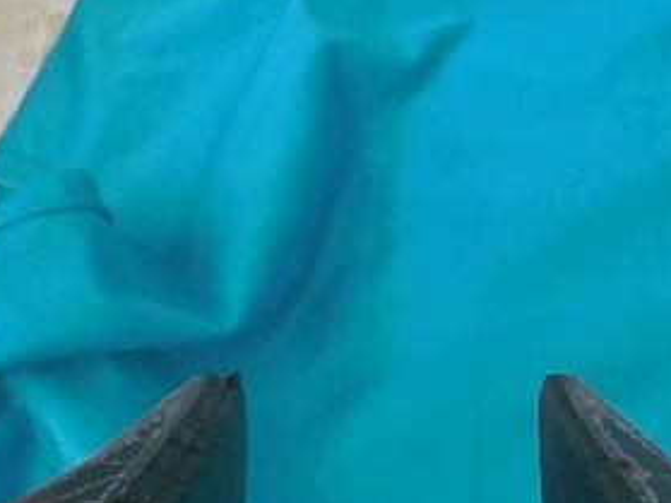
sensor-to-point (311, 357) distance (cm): 35.2
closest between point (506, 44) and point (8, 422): point (8, 422)
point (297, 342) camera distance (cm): 35.3
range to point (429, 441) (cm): 32.7
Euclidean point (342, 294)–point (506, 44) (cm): 11.0
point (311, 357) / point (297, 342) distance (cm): 0.7
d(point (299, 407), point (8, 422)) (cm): 9.4
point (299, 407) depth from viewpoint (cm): 34.5
